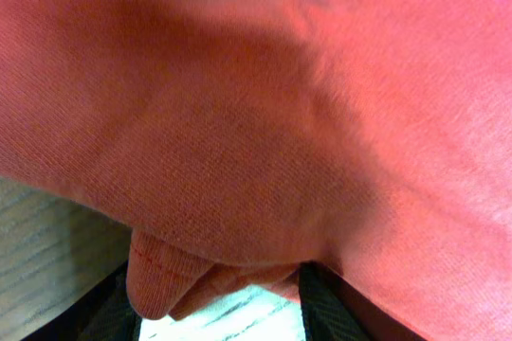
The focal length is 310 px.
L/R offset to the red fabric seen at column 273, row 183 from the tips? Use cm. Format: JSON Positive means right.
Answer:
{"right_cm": 1.3}
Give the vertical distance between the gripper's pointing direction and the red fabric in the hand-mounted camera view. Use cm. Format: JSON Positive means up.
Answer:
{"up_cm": 3.8}
